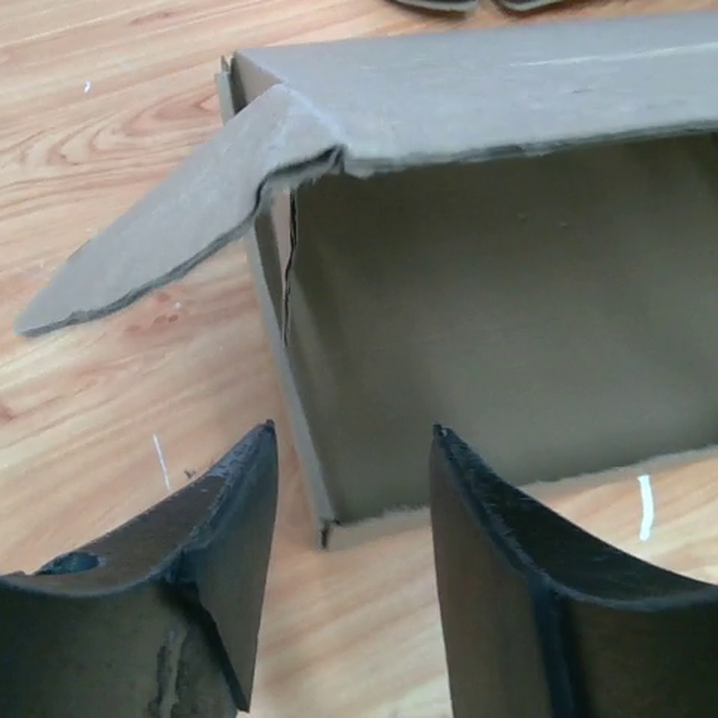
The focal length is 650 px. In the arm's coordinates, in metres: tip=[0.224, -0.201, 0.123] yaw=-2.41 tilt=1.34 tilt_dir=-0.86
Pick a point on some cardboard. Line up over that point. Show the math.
Cardboard: pixel (597, 243)
Where the gripper would land: (338, 507)
Gap right in the picture ≈ 0.124 m
Gap up in the picture ≈ 0.140 m
Picture right, in the arm's axes = (cos(yaw), sin(yaw)) = (cos(-2.41), sin(-2.41)) = (-0.744, -0.668)
Picture up, in the arm's axes = (-sin(yaw), cos(yaw)) = (0.668, -0.744)
Move = gap right * picture right + gap up * picture up = 0.124 * (-0.744, -0.668) + 0.140 * (0.668, -0.744) = (0.001, -0.187) m
New position = tip + move = (0.224, -0.201) + (0.001, -0.187) = (0.225, -0.388) m
Distance to move = sqrt(0.001^2 + (-0.187)^2) = 0.187 m
Lined up already (within 0.02 m)? 0.187 >= 0.02, so no
